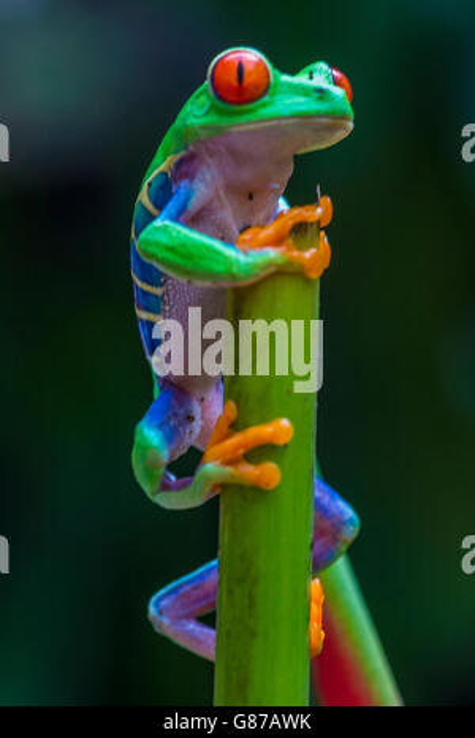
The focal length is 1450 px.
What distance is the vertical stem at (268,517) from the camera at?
139 millimetres.
